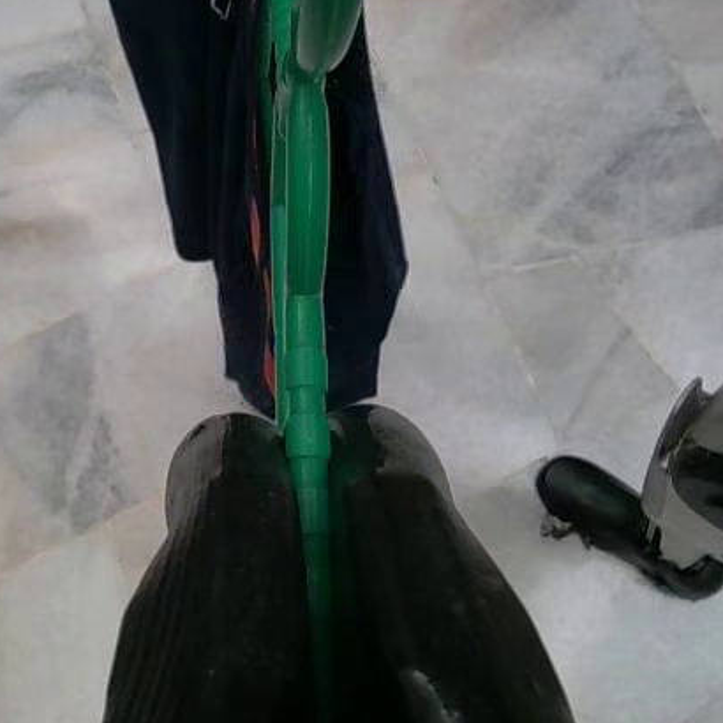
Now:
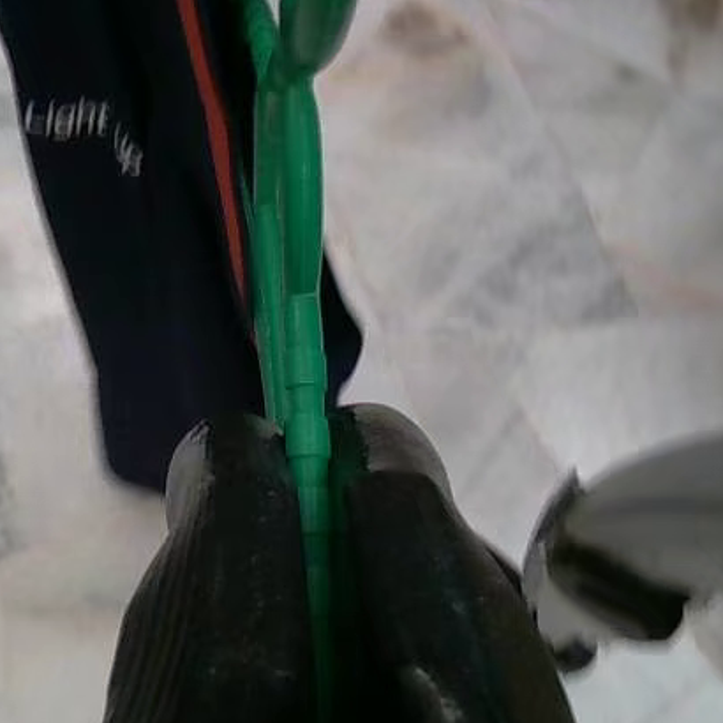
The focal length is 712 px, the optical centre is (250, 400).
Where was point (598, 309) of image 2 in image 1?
[711, 211]
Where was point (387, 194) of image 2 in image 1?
[468, 114]
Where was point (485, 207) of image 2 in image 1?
[576, 115]
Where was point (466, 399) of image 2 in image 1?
[568, 321]
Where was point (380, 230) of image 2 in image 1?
[463, 153]
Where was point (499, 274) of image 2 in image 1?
[597, 185]
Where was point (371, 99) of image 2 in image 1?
[443, 15]
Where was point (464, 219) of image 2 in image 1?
[554, 131]
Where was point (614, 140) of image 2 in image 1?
[721, 21]
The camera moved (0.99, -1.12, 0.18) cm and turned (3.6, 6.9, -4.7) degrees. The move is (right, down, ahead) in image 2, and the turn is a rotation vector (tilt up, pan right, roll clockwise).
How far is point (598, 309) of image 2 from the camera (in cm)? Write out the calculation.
Same point in image 1: (711, 211)
Lens distortion: small
Corrected for the turn = (711, 211) rotated by (-3.6, -6.9, 4.7) degrees = (604, 301)
Parallax in y = 301 - 309 = -8 px, too small to triangulate
Depth ~ 86.9 cm
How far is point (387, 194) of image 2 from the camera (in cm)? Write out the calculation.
Same point in image 1: (468, 114)
Lens distortion: small
Corrected for the turn = (468, 114) rotated by (-3.6, -6.9, 4.7) degrees = (393, 187)
Parallax in y = 187 - 194 = -7 px, too small to triangulate
Depth ~ 90.8 cm
